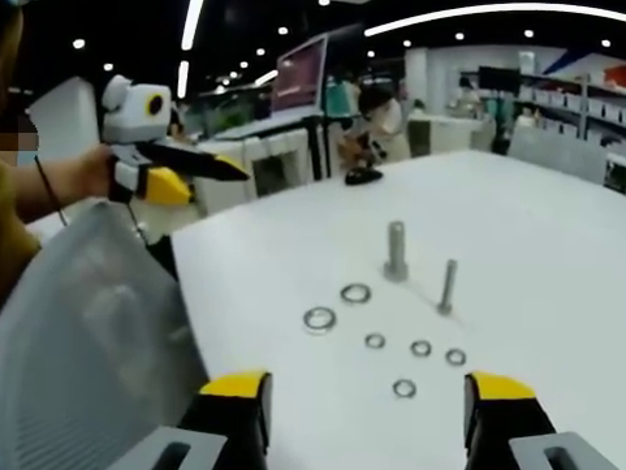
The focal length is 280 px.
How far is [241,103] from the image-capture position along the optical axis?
4140mm

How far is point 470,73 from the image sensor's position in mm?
3320

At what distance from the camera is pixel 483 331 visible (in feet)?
0.691

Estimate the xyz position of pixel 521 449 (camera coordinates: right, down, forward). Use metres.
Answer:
(0.068, 0.074, 0.052)

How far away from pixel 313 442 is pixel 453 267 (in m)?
0.188

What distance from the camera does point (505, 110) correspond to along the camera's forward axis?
8.441ft

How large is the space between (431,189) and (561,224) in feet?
0.987

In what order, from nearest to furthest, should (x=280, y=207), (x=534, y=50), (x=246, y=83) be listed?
1. (x=280, y=207)
2. (x=534, y=50)
3. (x=246, y=83)

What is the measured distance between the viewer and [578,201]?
1.491 ft

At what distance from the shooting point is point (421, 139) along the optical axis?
2885 millimetres

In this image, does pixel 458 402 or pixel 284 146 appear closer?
pixel 458 402

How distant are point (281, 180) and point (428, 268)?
8.439 feet

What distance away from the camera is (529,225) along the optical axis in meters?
0.374

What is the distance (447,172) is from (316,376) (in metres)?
0.684

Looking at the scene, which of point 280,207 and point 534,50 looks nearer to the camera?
point 280,207

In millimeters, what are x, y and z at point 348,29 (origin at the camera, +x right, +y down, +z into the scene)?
(181, -1494, 1582)

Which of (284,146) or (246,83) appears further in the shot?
(246,83)

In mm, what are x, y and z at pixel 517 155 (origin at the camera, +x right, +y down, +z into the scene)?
(822, -352, 878)

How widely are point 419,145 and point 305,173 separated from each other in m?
1.425

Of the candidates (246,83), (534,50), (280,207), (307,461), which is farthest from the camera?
(246,83)

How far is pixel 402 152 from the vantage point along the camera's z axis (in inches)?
82.64

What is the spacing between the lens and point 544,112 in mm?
2658

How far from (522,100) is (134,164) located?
15.011ft
